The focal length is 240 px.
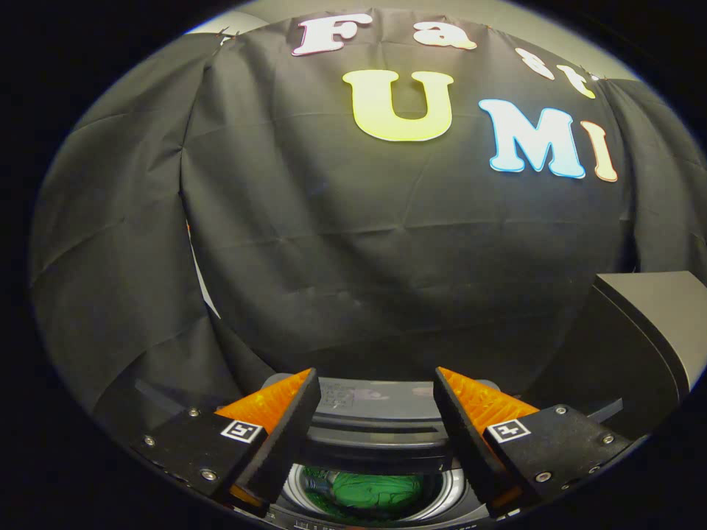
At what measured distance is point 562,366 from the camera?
2.287ft

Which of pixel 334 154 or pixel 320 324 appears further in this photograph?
pixel 320 324

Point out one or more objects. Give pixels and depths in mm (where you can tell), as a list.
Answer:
- green garment (376, 492)
- washing machine lid (376, 405): 272 mm

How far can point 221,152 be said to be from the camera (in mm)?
487

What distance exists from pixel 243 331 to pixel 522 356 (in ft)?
3.343

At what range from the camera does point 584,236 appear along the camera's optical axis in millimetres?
532

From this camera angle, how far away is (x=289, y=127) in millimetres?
512

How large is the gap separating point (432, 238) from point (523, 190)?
0.336 m

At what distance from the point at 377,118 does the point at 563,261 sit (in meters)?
0.769

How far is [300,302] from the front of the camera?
2.131ft

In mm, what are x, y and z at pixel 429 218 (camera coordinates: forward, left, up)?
(603, -198, 141)

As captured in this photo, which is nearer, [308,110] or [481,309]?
[308,110]

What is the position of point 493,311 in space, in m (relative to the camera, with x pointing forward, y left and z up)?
(0.661, -0.440, -0.169)

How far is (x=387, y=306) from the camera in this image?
26.59 inches

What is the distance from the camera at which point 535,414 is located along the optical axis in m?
0.057

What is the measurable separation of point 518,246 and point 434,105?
1.776ft

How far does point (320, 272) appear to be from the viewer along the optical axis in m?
0.639
